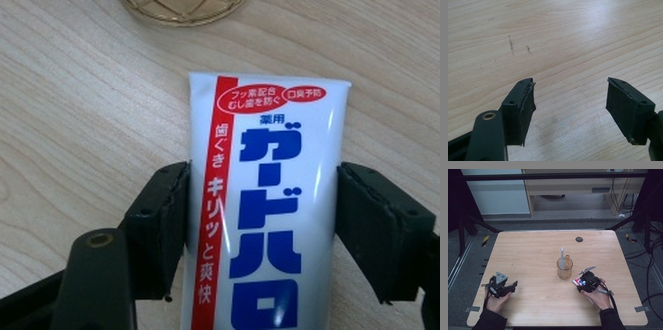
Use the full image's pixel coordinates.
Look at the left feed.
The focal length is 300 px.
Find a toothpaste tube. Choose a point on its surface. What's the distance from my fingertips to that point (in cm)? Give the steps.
Where the fingertips would meet: at (260, 182), depth ~ 11.2 cm
Toothpaste tube: at (266, 206), depth ~ 9.0 cm
Forward = object depth - fingertip depth = 9.0 - 11.2 = -2.2 cm
Right of the fingertips ~ 0.0 cm
Down from the fingertips ~ 0.6 cm
Distance = sqrt(forward**2 + right**2 + down**2) = sqrt((-2.2)**2 + 0.0**2 + 0.6**2) = 2.3 cm
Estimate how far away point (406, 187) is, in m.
0.115
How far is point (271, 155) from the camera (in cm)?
8.3
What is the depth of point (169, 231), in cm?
7.2
